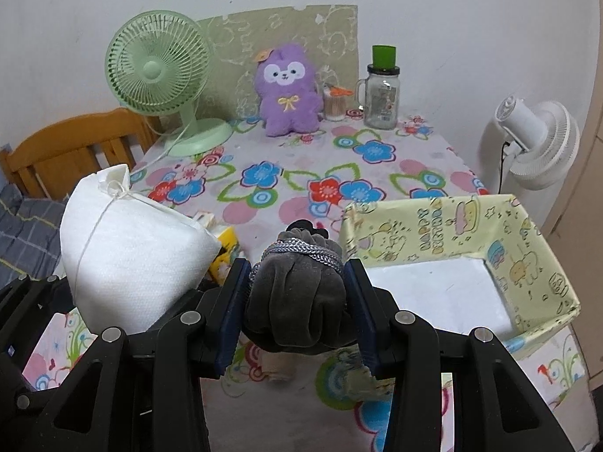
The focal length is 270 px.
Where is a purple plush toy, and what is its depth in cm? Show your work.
Location: (288, 90)
Opposite edges: (258, 95), (316, 85)
Size in the image = √((316 - 258)² + (95 - 85)²) = 59 px
Real size ≈ 13.0 cm
Distance = focal length · real size / size in the image = 270 · 13.0 / 59 = 59.5 cm
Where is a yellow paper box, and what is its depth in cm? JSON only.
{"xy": [523, 244], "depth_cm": 19.7}
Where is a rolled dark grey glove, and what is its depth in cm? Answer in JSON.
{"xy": [299, 301], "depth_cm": 9.5}
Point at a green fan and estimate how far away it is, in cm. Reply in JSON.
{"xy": [158, 73], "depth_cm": 40.3}
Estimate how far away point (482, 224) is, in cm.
24.0
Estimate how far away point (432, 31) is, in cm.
54.5
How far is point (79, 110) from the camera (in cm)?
63.3
